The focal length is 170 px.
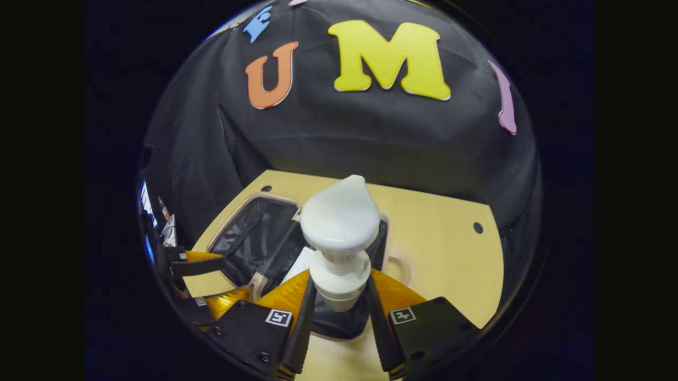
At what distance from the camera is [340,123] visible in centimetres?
44.2

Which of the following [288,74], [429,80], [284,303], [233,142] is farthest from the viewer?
[233,142]

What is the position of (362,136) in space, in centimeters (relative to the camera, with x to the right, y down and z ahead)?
(6.0, -19.2, 46.3)

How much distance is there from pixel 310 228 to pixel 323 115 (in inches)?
18.37

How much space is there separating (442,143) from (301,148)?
474 mm

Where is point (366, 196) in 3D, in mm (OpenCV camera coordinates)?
(13, 2, 91)

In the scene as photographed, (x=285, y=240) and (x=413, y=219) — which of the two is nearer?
(x=285, y=240)

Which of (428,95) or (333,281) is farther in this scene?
(428,95)

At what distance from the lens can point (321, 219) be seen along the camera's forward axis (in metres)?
0.08

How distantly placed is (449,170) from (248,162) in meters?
0.85

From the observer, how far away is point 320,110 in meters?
0.43

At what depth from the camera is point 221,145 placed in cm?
58.4

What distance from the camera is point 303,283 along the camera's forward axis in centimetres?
11.1

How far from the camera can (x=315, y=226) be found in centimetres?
7.4

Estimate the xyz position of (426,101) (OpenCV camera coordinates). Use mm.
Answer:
(244, -302, 363)

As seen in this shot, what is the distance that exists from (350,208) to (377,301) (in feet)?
0.24

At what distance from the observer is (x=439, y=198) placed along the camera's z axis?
20.09 inches

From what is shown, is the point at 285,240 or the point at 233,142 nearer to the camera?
the point at 285,240

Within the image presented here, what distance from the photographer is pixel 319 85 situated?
14.98 inches

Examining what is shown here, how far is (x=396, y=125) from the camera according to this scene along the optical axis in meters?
0.43

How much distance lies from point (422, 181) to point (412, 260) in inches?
12.92

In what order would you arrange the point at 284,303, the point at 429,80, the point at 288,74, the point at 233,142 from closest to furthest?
the point at 284,303
the point at 429,80
the point at 288,74
the point at 233,142

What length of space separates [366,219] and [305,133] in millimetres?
514
